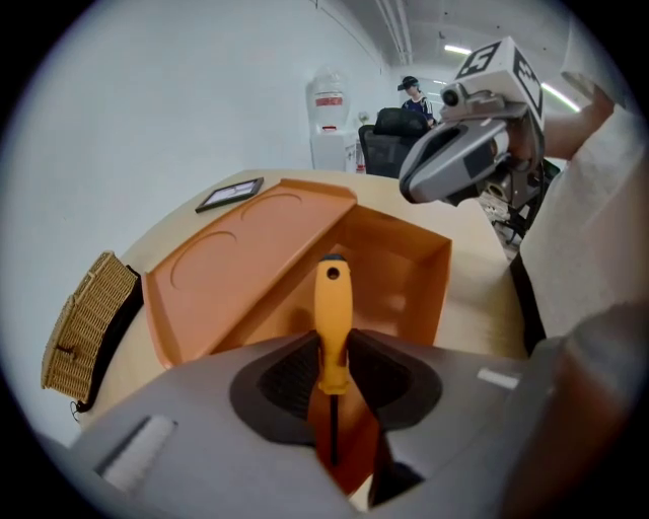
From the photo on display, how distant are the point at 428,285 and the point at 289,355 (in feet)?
0.516

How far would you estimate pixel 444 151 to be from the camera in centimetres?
8.8

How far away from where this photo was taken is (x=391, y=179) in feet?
1.401

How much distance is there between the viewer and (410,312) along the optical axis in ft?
0.483

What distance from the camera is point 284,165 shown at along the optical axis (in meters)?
0.920

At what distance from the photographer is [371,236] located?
0.661 feet

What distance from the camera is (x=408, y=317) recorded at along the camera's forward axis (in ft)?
0.472

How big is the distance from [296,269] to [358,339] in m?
0.090

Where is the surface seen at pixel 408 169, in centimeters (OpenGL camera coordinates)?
(7.2, 7.9, -11.5)

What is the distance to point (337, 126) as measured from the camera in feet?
3.015

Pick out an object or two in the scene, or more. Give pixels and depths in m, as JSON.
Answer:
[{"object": "orange container", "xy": [254, 264], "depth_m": 0.128}, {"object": "screwdriver", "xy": [332, 314], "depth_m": 0.111}]

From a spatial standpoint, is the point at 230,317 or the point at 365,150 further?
the point at 365,150

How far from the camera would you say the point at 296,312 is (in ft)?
0.515

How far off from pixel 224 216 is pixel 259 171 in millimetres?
575

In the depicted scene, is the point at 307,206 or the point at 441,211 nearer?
the point at 307,206

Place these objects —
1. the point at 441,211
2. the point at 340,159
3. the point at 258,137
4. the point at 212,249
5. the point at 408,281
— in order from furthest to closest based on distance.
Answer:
1. the point at 340,159
2. the point at 258,137
3. the point at 441,211
4. the point at 408,281
5. the point at 212,249

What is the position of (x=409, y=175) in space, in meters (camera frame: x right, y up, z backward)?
(0.069, 0.070, -0.110)

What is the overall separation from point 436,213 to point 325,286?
323mm
